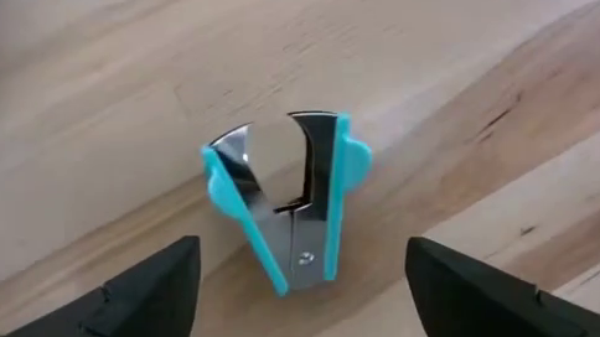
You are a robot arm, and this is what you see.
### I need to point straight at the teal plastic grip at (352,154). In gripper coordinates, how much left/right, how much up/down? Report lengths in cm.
It's 1.5 cm to the right and 2.5 cm up in the gripper's frame.

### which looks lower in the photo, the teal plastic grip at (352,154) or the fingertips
The fingertips are lower in the photo.

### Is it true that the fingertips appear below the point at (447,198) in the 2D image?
Yes.

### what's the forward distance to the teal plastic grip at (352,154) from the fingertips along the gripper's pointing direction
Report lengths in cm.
Roughly 1.7 cm ahead of the tips.

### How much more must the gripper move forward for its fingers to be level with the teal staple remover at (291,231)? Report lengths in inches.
It's 0.5 in.

